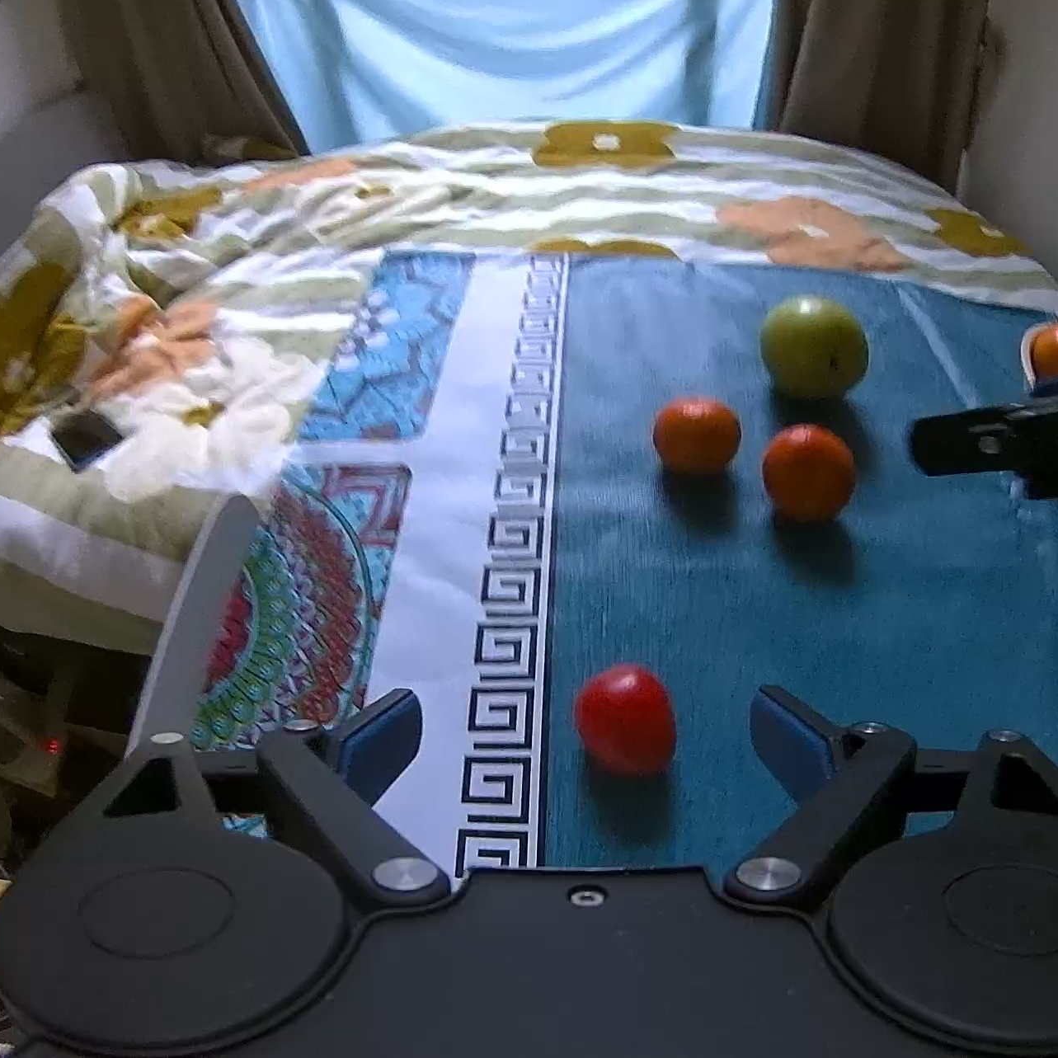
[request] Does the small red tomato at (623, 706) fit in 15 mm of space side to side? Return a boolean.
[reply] false
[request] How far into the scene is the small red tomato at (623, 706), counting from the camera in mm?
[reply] Roughly 178 mm.
